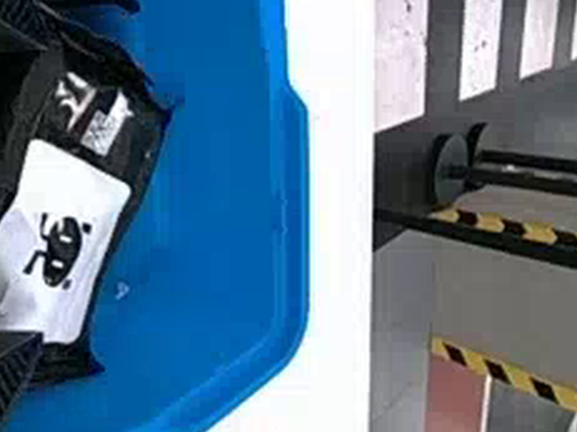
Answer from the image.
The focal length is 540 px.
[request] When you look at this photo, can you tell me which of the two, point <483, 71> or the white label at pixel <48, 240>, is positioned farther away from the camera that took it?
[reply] Looks like point <483, 71>.
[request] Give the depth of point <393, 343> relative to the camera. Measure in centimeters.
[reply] Point <393, 343> sits about 238.2 centimeters away.
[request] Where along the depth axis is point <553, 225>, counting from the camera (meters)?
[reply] 2.266 meters from the camera.
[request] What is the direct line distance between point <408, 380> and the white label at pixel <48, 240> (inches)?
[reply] 102.3 inches
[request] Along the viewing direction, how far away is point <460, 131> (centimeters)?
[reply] Depth: 248.1 centimeters.
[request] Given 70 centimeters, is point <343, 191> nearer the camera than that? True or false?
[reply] true
